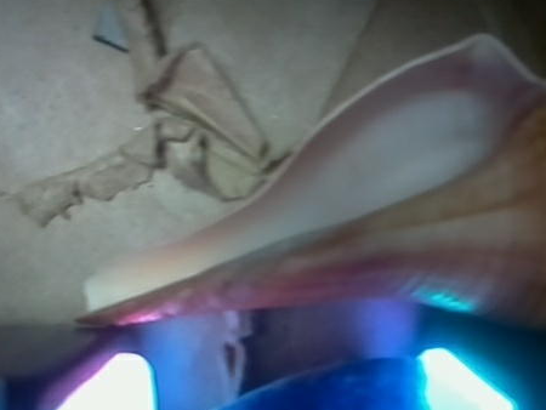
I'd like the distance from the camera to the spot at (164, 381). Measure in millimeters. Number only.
63
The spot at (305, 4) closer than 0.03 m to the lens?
No
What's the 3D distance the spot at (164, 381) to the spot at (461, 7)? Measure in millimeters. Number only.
79
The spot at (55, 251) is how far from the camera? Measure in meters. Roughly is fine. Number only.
0.06
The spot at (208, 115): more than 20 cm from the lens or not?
No
